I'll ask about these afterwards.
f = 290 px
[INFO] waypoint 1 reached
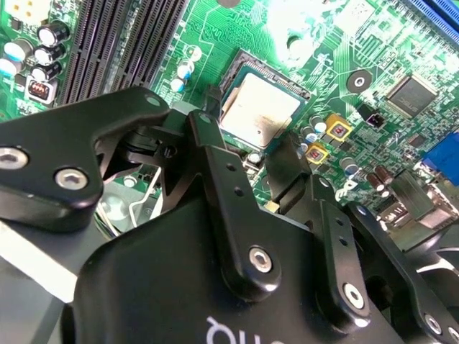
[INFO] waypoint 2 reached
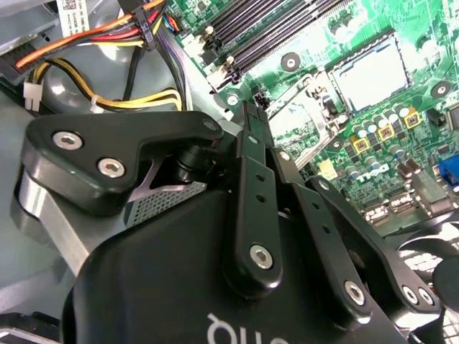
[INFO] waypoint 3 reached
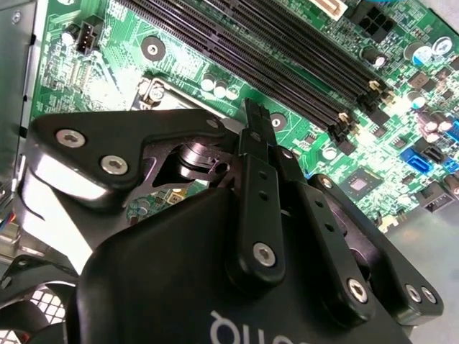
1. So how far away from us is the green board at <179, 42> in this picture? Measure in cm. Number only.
13.8
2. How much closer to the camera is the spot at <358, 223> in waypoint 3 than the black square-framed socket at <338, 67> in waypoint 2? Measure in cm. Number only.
6.2
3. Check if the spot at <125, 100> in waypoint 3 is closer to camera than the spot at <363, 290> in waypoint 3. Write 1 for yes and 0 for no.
0
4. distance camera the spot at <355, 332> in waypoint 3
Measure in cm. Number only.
7.2
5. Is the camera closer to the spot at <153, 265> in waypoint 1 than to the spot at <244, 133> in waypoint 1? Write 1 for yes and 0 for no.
1
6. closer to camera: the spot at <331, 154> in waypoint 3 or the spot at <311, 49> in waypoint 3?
spot at <311, 49> in waypoint 3
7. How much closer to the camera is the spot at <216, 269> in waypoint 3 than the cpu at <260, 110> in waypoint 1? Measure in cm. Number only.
7.6
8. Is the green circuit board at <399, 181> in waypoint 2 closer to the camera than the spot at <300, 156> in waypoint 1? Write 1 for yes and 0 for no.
0
